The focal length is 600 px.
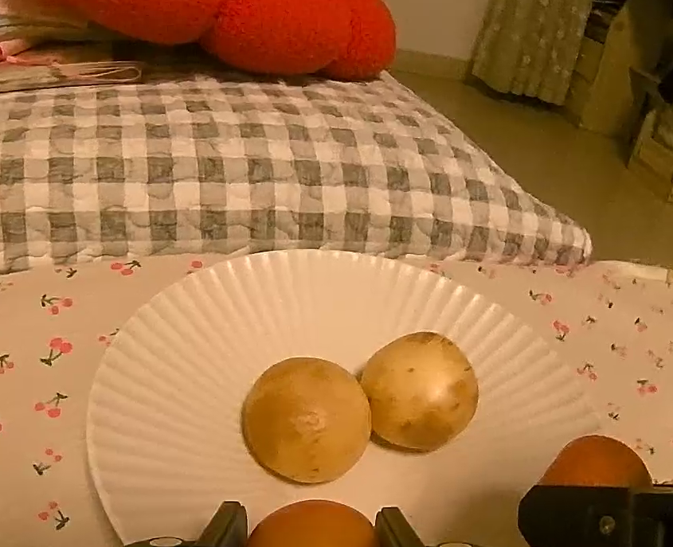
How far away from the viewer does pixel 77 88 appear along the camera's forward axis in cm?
41.3

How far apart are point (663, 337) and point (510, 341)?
19.1 centimetres

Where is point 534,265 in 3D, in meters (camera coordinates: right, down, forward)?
(0.154, -0.010, 0.446)

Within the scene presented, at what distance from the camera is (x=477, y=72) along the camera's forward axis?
2272 mm

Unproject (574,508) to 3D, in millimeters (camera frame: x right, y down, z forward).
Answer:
(61, 56, 132)

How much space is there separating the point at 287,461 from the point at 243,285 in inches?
3.86

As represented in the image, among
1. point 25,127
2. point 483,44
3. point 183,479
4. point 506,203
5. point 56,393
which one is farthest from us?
point 483,44

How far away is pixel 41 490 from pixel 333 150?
0.27m

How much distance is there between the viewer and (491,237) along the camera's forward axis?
41.9 centimetres

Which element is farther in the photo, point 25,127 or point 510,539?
point 25,127

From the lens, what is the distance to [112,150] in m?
0.34

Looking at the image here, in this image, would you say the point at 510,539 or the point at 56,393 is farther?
the point at 56,393

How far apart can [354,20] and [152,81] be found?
6.84 inches

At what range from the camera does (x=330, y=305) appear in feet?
0.97

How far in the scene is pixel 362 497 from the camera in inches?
9.19

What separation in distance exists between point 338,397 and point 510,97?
237.4 centimetres

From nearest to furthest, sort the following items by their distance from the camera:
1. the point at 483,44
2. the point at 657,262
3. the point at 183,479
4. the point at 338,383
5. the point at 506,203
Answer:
the point at 183,479
the point at 338,383
the point at 506,203
the point at 657,262
the point at 483,44

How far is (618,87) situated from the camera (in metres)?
2.12

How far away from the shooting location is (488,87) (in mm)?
2390

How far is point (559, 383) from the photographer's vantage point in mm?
264

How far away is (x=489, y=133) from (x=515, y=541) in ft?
6.08

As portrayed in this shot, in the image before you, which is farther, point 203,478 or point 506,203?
point 506,203

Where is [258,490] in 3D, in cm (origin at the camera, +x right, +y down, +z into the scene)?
(-3.0, 8.3, 21.8)
